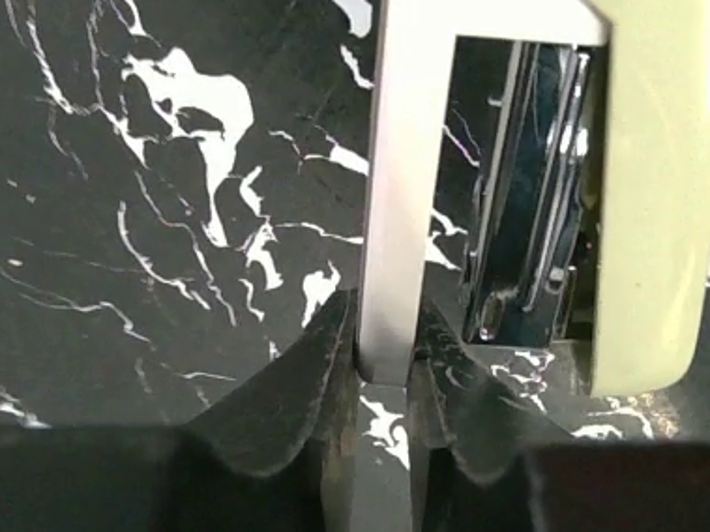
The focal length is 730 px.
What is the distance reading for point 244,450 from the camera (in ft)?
0.241

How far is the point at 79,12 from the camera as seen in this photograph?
20.4cm

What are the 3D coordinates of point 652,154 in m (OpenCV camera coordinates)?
(0.038, -0.014, 0.090)

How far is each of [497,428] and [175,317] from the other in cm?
16.4

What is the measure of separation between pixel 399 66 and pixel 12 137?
17.4 cm

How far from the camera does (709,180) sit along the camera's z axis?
9.2 centimetres

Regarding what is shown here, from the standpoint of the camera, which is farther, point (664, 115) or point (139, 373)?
point (139, 373)

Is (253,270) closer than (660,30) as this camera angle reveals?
No

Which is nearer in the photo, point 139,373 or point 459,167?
point 459,167

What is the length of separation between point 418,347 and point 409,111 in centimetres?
3.9

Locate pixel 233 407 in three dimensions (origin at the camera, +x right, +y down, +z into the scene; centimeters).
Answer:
(-1.4, 1.7, 9.0)

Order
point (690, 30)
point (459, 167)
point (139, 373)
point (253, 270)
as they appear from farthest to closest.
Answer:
point (139, 373)
point (253, 270)
point (459, 167)
point (690, 30)

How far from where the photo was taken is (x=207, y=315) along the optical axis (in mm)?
225

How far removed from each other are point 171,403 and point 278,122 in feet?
0.325

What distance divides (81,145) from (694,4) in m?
0.182

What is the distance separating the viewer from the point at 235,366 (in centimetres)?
22.8

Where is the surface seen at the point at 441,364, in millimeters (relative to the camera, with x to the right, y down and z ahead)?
(12, 14, 104)

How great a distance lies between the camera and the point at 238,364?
22.8cm

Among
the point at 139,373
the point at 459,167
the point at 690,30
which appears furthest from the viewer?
the point at 139,373

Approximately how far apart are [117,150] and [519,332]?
14.6 centimetres

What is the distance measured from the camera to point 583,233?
0.101 meters

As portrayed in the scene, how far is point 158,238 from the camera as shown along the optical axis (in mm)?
221

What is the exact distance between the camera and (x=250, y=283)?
8.58 inches
